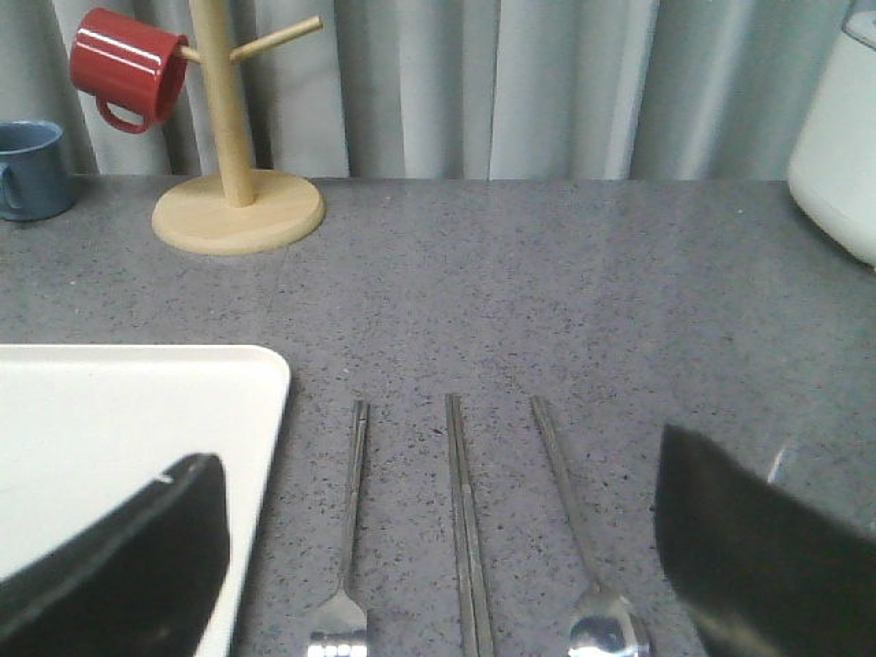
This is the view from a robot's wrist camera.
Locate the fork near (x=338, y=622) first; is the spoon near (x=607, y=628) on its left or right side in the image?
1) left 2) right
Answer: 2
Which sideways move, left or right, gets the gripper away from the tray near (x=96, y=416)?
1) left 2) right
Answer: 2
The fork near (x=338, y=622) stays where it is. Does the tray near (x=96, y=416) need to move up or down in the image to get there?
1) down 2) up
Answer: 1
If someone slid the spoon near (x=607, y=628) over to the tray near (x=96, y=416), would it travel up or down in the frame?
1) down 2) up
Answer: 2
